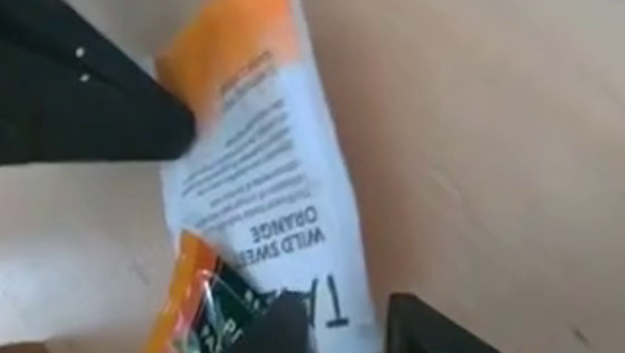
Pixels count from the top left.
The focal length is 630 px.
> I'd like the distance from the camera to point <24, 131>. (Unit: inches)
From the viewpoint of this photo, point <24, 131> is 5.8 inches away.
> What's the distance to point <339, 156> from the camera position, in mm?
Along the camera's viewing axis, point <339, 156> is 128 millimeters out.
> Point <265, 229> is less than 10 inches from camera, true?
Yes
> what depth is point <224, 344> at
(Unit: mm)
The distance between the lens and point <224, 344> is 138 millimeters.
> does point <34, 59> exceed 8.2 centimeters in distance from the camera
Yes
